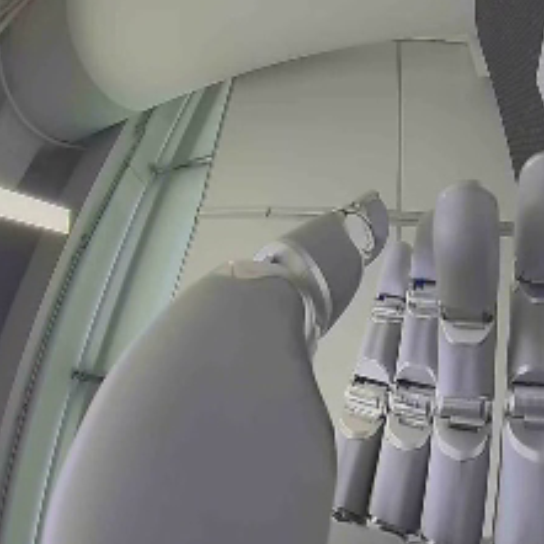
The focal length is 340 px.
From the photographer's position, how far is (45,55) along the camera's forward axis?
135.2 centimetres

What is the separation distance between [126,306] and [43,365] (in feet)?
1.664

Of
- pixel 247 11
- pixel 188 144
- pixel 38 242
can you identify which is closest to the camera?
pixel 247 11

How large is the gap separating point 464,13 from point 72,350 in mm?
2151

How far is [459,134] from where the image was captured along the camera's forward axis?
3.839 ft

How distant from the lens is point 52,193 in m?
1.708

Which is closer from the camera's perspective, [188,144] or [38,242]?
[38,242]

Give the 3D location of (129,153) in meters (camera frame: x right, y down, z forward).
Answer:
(-0.880, -0.596, 1.959)

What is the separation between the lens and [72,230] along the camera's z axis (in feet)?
5.153

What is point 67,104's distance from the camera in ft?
5.179

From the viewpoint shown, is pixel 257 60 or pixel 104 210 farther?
pixel 104 210

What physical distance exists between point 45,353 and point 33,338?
0.118 m

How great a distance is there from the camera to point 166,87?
1521mm

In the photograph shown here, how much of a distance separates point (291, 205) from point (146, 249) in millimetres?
962

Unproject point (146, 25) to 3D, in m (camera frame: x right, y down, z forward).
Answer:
(-0.541, -0.848, 1.272)

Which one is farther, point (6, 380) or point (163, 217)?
point (163, 217)

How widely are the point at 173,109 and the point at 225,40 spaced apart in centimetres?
110.1

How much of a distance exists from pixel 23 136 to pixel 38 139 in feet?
0.336

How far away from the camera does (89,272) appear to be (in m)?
1.720

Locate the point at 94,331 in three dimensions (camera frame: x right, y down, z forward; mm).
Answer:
(-981, 236, 1707)

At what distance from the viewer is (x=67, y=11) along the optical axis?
47.79 inches

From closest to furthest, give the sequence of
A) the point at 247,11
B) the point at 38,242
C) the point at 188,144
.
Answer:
the point at 247,11
the point at 38,242
the point at 188,144

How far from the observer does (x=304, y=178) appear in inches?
52.67
